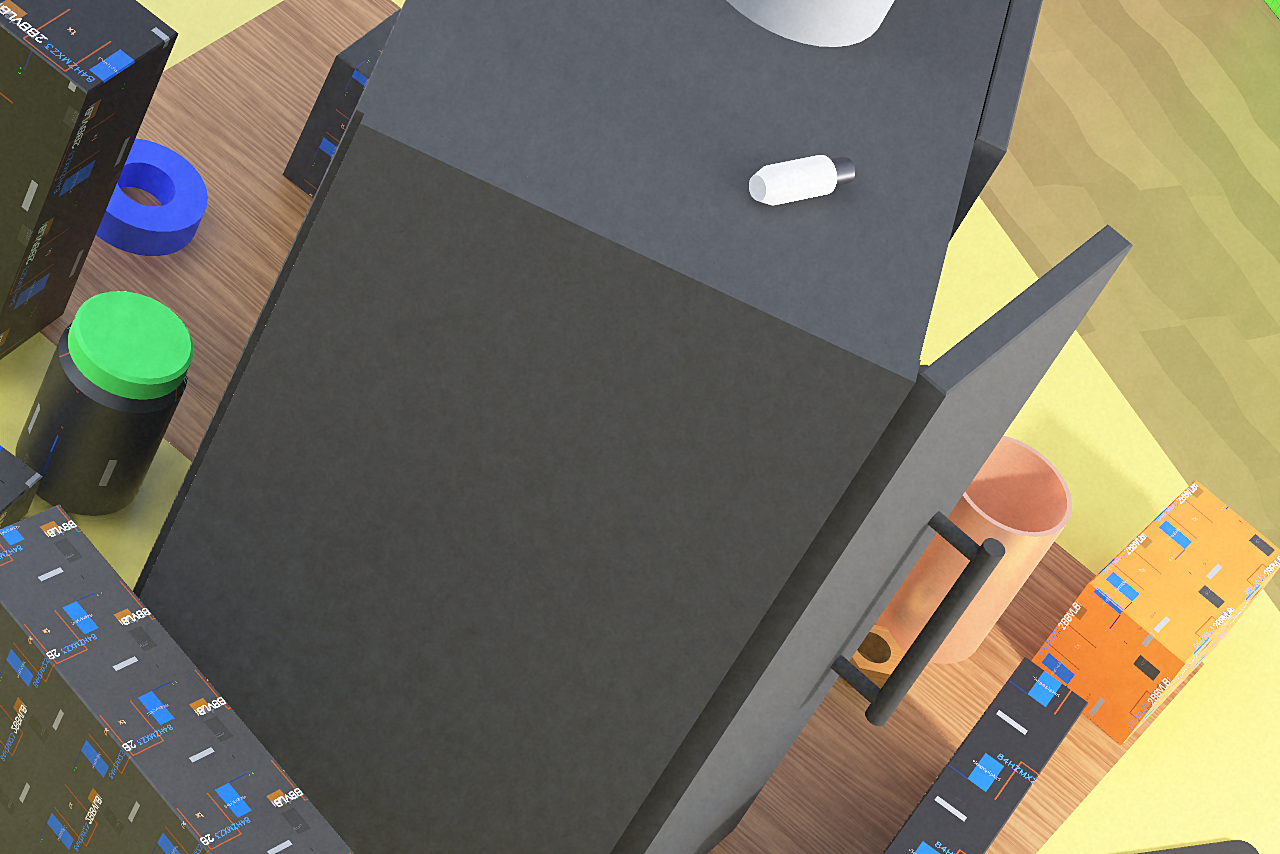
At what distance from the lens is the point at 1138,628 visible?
1.994m

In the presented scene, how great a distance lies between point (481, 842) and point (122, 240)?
0.442 meters

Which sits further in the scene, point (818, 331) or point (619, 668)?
point (619, 668)

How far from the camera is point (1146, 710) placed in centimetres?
201.5

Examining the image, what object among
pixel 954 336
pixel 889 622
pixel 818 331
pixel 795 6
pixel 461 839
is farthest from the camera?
pixel 954 336

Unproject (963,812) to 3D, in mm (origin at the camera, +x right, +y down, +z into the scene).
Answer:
(155, 185, 1827)

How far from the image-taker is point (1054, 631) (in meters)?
2.027

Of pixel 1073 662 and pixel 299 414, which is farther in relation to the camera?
pixel 1073 662

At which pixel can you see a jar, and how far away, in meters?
[106,402], 1.800 meters

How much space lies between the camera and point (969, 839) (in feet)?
5.962

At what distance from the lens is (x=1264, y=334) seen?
131.62 inches

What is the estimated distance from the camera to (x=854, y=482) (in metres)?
1.536

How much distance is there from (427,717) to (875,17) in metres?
0.362

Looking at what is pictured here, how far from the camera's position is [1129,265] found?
333.4cm

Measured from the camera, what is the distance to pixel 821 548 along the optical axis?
1.561 meters

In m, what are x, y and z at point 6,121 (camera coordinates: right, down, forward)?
(-0.299, -0.144, 1.795)

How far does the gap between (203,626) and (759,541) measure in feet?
0.867

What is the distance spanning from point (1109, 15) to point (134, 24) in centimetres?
191.1
